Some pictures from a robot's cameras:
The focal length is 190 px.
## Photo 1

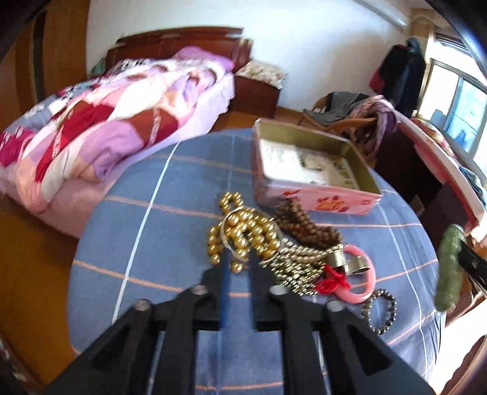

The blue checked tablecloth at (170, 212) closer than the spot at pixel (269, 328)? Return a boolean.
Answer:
False
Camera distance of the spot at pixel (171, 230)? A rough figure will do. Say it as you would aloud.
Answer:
Nineteen centimetres
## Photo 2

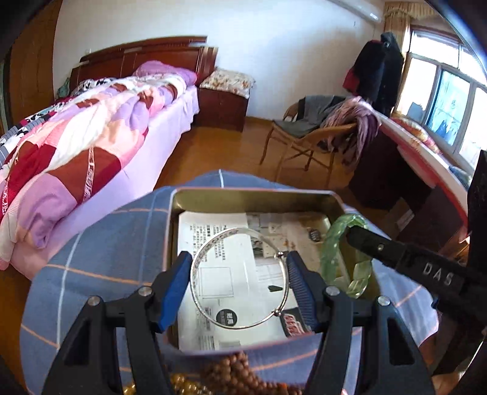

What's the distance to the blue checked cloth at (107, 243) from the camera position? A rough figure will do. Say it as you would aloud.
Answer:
Sixteen centimetres
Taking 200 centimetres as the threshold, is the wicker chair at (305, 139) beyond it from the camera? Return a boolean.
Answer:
False
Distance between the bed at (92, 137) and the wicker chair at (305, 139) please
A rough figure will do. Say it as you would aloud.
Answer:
One hundred centimetres
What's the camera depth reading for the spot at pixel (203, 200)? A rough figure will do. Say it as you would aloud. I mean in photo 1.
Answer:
Twenty-two centimetres
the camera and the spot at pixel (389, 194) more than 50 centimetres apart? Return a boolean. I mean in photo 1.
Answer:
False
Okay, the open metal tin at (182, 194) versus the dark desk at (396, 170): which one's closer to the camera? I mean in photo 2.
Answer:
The open metal tin
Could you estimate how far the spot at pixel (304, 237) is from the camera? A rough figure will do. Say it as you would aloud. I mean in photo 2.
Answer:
Twenty-two centimetres
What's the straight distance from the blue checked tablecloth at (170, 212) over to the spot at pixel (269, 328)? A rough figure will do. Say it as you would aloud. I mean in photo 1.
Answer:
Seventeen centimetres
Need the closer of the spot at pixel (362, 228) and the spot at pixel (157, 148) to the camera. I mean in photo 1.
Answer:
The spot at pixel (362, 228)
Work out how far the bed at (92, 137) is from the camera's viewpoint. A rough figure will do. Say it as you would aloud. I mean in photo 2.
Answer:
Forty-six centimetres
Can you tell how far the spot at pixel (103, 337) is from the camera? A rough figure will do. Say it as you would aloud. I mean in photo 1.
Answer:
Four centimetres
